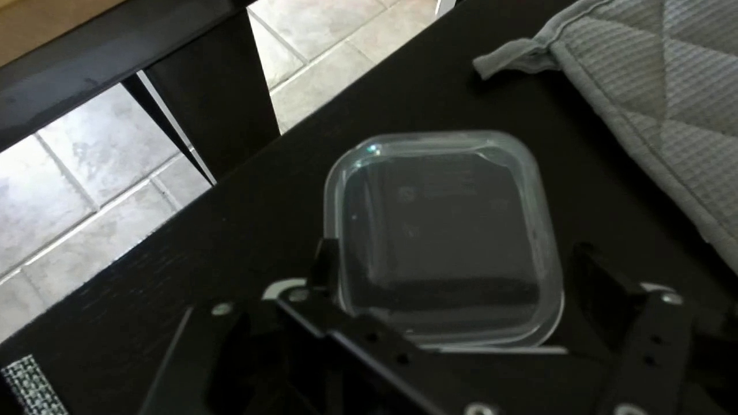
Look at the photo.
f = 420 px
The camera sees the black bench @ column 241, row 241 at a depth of 17.3cm.
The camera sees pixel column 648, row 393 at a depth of 7.3cm.
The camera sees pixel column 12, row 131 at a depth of 28.1cm.
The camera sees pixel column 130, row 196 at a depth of 98.8cm.
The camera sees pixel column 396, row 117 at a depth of 20.1cm.
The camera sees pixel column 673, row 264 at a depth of 18.2cm.
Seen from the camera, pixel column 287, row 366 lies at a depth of 11.7cm.
